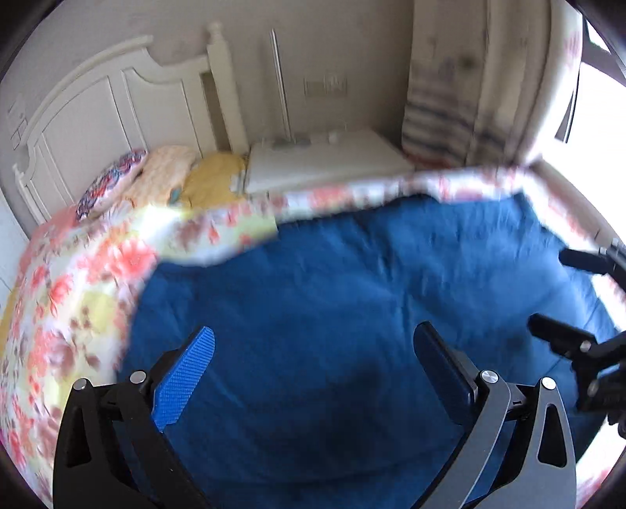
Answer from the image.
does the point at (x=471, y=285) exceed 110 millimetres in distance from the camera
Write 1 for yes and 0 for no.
1
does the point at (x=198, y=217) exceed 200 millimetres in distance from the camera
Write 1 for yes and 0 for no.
1
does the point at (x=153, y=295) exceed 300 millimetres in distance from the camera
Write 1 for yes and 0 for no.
0
